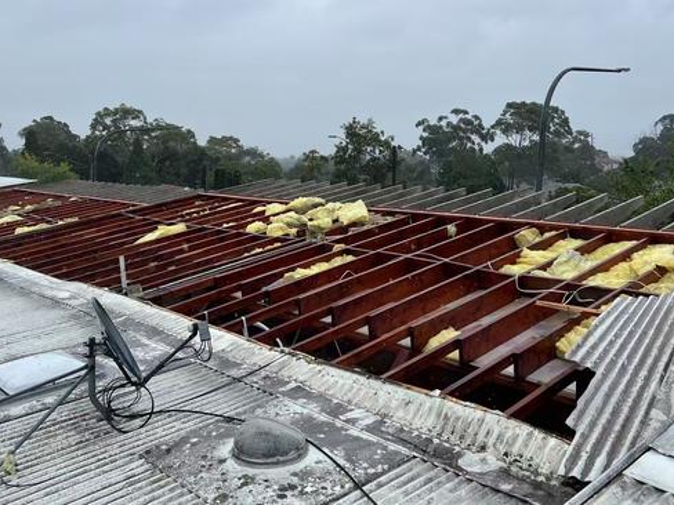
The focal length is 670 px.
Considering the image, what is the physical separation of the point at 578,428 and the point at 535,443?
0.23m

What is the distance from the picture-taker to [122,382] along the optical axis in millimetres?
4726

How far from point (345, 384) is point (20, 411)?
2.22m

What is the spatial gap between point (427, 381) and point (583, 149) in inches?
2394

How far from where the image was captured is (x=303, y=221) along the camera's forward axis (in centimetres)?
1010

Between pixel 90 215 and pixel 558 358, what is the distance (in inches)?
438

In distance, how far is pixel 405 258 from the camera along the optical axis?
7.74m

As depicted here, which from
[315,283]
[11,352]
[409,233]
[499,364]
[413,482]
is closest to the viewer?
[413,482]

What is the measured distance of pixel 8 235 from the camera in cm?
1234

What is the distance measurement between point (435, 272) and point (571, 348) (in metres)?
2.70

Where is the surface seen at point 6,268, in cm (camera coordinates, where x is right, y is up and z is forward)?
(-470, -23, 929)

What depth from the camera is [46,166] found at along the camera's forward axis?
4898cm

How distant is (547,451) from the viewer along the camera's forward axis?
11.5ft

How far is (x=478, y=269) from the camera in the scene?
7.05 metres

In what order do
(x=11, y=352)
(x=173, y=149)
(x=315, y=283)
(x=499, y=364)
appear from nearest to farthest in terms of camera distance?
(x=499, y=364) → (x=11, y=352) → (x=315, y=283) → (x=173, y=149)

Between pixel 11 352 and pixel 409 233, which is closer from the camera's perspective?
pixel 11 352

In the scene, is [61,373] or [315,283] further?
[315,283]

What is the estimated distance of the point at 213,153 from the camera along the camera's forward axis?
64.0 m

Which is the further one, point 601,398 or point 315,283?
point 315,283

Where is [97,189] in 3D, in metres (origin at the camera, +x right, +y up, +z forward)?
(-6.87, 1.80, 18.85)

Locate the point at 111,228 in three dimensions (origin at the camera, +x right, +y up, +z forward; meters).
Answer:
(-4.09, 0.44, 11.94)

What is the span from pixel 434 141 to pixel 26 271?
51.8 meters

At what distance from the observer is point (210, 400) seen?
4.56 meters
